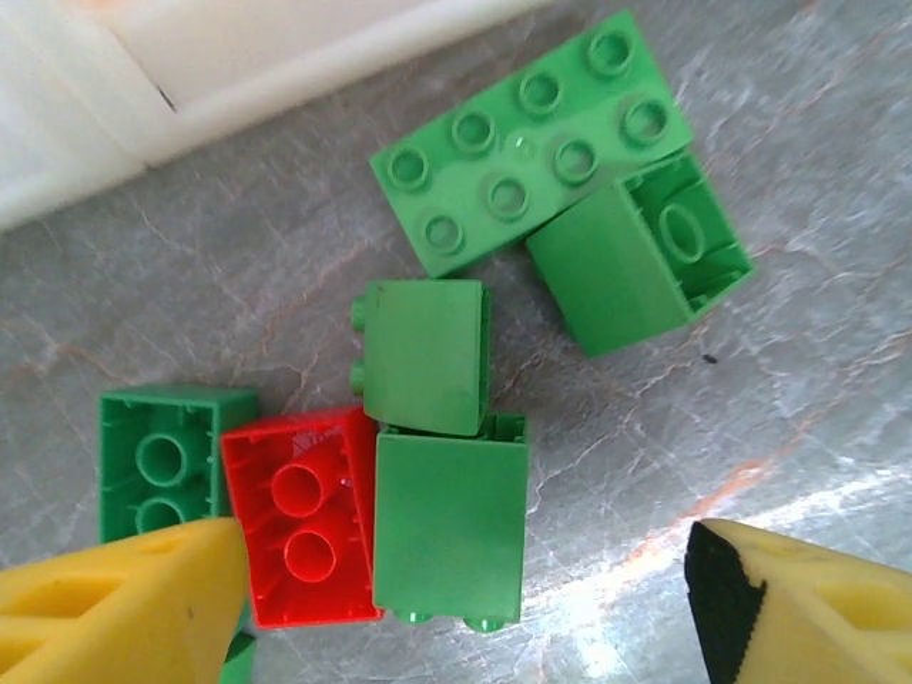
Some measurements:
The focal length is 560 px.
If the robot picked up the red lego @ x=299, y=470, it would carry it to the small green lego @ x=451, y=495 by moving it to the right in the frame.
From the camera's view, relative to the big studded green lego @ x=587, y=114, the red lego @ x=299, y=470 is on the left.
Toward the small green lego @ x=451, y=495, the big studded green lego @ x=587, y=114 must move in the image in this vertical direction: down.
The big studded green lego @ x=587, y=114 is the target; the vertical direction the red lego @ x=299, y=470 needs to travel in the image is up.
